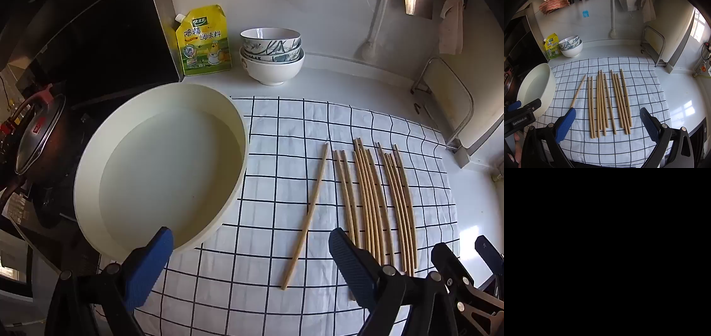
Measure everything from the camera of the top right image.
Estimate depth: the checked cloth seen at 639,80. Report lengths in mm. Number only.
313

Which one is deeper in the image, the point at 579,93 or the point at 649,130?
point at 579,93

In this image, which is closer: the point at 653,142 or the point at 673,111?
point at 653,142

Identify whichever of the point at 575,71 and the point at 655,120 lies farther from the camera.
point at 575,71

How far away from the viewer does the point at 576,109 sit, in mm? Number only.
263

Roughly how far is the checked cloth seen at 639,80 from the point at 575,71 in the actual scene, in mm? Number only.
294

